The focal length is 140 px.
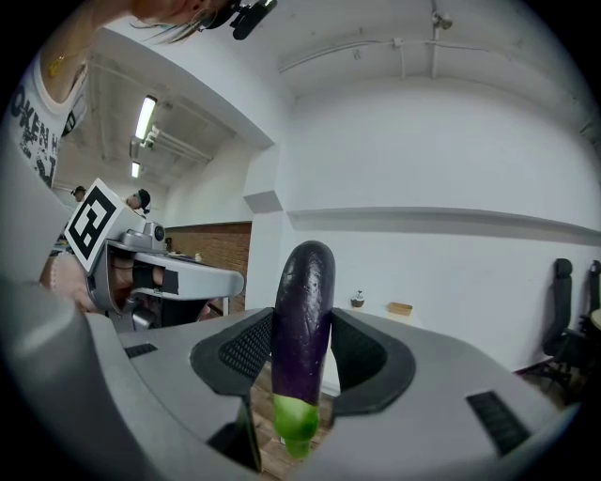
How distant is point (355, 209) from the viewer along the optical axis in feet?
3.508

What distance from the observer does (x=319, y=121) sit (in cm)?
128.9

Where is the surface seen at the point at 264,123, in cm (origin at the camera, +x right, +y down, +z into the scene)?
(-38.1, -115.1, 115.1)

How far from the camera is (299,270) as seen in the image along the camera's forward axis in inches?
4.34

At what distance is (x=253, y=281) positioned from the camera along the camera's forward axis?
1.413 m

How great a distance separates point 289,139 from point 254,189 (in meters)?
0.702

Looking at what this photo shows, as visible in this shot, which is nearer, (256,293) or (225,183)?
(256,293)

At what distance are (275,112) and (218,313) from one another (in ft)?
9.834

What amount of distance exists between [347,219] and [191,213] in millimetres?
3332

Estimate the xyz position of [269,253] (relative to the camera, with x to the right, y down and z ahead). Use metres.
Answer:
(-0.316, 0.135, 1.342)

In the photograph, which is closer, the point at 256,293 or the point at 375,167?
the point at 375,167

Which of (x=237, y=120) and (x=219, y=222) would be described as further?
(x=219, y=222)

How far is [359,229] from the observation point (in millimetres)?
1146

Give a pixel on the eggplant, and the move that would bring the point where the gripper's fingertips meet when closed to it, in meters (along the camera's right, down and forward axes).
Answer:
[302, 329], offset (0.007, 0.010, -0.017)

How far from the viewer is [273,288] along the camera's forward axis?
127.3 cm

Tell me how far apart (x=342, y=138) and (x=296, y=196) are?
0.717m

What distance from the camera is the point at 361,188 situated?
1025mm

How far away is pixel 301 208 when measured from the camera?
125.6 centimetres
